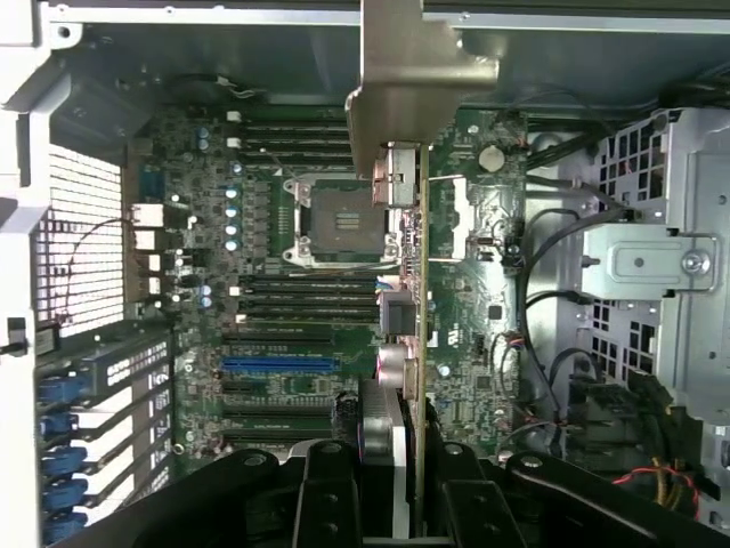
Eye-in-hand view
With the gripper opened to 2.8 cm, will the silver bracket seen at (632,262) fit between the fingers?
Answer: no
How far is the CPU socket seen at (343,231) from the silver bracket seen at (632,262)? Answer in centimeters. Roughly is fine. Leave out the unit.
Answer: 20
How long is the silver bracket seen at (632,262) physically? Answer in centimeters. Roughly is fine. Leave out the unit.
Answer: 9
Estimate the camera's range to the motherboard seen at (285,262). Answer in centimeters. Roughly is fine. Leave out the unit.
Answer: 36
